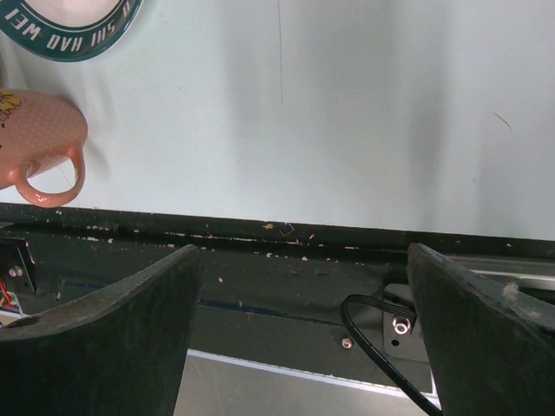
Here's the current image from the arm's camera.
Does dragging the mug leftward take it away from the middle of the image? yes
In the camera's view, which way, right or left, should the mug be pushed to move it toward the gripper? right
